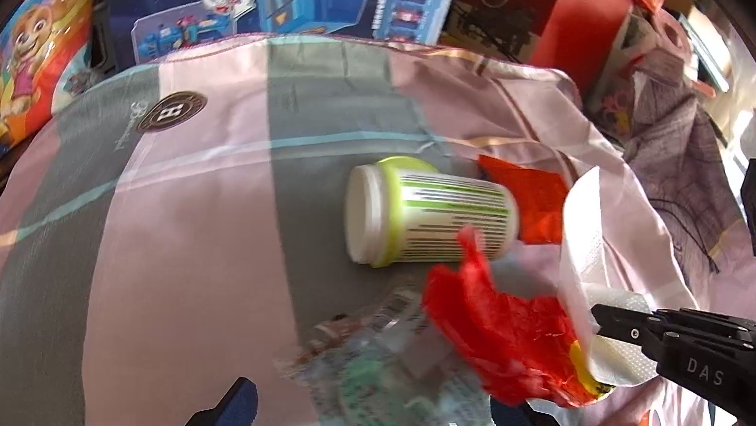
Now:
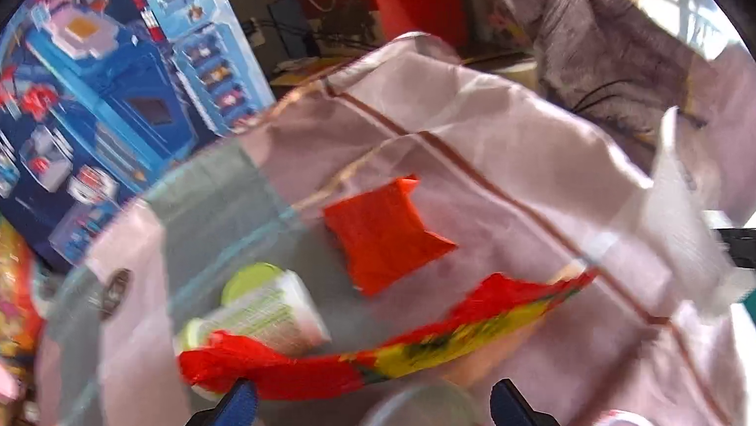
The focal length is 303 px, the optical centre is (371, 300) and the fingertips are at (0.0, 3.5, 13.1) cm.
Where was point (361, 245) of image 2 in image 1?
[532, 203]
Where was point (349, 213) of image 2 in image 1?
[517, 176]
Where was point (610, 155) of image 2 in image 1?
[670, 249]
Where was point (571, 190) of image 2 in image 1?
[638, 256]
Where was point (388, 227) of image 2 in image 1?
[556, 206]
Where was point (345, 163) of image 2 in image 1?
[494, 134]
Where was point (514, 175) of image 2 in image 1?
[608, 221]
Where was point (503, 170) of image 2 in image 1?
[604, 214]
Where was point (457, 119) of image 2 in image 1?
[583, 159]
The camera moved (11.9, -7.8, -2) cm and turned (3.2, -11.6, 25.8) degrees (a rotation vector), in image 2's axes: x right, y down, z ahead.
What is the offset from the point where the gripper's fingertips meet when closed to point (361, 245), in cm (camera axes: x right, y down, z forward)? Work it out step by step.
Same point in image 1: (532, 203)
Lens distortion: too large to triangulate
Depth by eye ≈ 19.6 cm
Right of the camera = (x - centre x) * depth / focal length = (361 - 371) * 19.6 / 303 = -0.6 cm
Down from the camera = (y - centre y) * depth / focal length = (245 - 300) * 19.6 / 303 = -3.6 cm
Offset = (right, down, depth) - fingertips = (-0.6, -3.6, 19.6) - (0.0, 3.5, 13.1) = (-0.6, -7.1, 6.5) cm
Would the fingertips close on that exact spot? no
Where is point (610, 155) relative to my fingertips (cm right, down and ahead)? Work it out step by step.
Same point in image 1: (670, 249)
Lens distortion: too large to triangulate
Depth by eye ≈ 17.4 cm
Right of the camera ≈ 20.2 cm
Down from the camera ≈ -12.3 cm
Offset = (right, down, depth) - fingertips = (20.2, -12.3, 17.4) - (0.0, 3.5, 13.1) = (20.2, -15.8, 4.3) cm
Would the fingertips close on that exact spot? no
